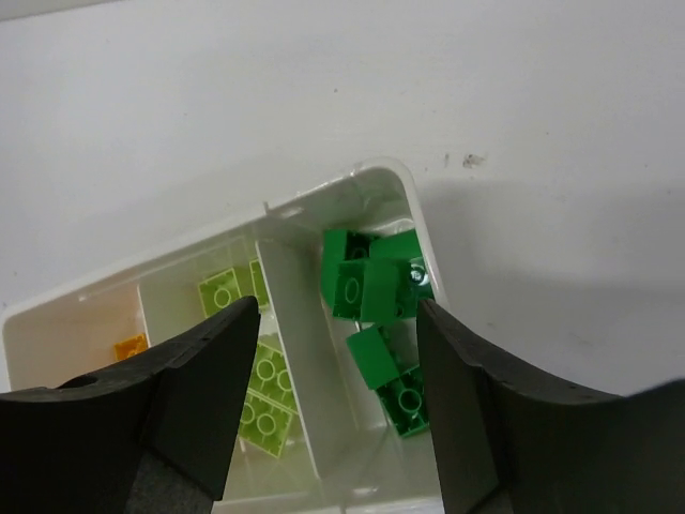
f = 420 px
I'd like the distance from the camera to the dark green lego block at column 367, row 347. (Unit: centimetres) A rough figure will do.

24

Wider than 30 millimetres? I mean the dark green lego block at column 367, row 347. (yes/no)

no

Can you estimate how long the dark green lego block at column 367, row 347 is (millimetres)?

32

